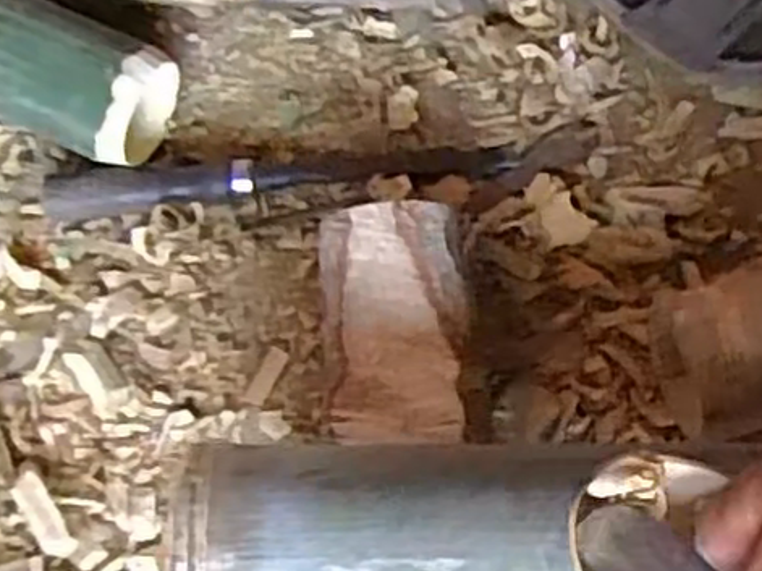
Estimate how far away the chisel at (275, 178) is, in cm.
57.7
